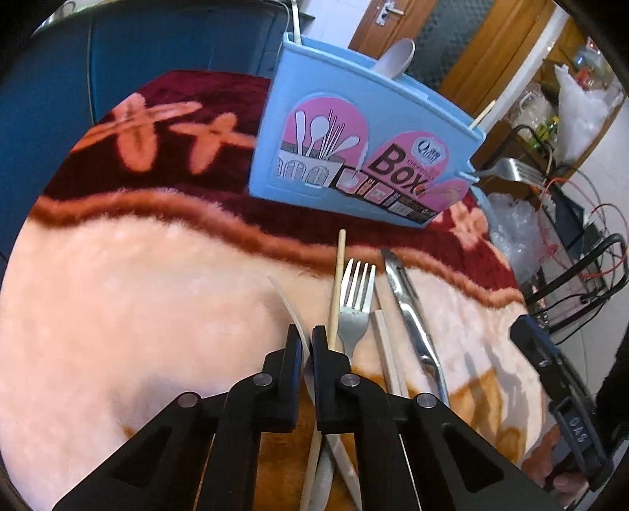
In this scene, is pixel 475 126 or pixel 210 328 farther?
pixel 475 126

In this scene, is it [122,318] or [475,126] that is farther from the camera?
[475,126]

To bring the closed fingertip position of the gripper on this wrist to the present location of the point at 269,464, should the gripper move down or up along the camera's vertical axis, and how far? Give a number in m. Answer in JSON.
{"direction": "down", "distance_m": 0.063}

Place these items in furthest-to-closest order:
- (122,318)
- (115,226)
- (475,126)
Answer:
(475,126) > (115,226) > (122,318)

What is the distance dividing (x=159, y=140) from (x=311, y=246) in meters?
0.181

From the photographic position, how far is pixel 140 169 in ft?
0.502

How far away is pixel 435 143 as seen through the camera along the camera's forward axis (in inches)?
5.12

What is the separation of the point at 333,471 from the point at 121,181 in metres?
0.244

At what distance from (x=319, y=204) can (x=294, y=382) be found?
0.139 m

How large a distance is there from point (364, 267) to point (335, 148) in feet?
0.272

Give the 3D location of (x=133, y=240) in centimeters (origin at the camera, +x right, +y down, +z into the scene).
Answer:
(-11.1, -1.8, 12.4)

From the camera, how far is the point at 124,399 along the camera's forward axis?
0.082 metres

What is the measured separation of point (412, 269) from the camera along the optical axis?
0.190 m

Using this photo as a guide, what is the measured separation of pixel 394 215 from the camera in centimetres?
20.2

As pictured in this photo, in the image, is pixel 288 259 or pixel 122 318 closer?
pixel 122 318

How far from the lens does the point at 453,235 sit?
24.5 cm

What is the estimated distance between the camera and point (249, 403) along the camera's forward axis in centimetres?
6.7

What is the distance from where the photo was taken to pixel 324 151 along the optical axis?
0.141m

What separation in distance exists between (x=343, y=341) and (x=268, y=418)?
0.263 feet

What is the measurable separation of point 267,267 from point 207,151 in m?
0.130

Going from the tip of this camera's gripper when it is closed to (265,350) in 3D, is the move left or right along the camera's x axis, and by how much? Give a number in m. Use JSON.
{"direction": "left", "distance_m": 0.023}

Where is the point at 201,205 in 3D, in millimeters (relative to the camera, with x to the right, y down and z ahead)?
(-76, -44, 154)

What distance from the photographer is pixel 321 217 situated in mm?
184

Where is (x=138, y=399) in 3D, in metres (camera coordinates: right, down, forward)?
(-0.085, 0.065, 0.085)

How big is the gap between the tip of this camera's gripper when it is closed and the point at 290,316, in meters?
0.014

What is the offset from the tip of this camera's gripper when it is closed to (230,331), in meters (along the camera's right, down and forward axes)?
(-0.041, -0.002, -0.010)

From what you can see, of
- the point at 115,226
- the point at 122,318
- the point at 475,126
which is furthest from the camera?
the point at 475,126
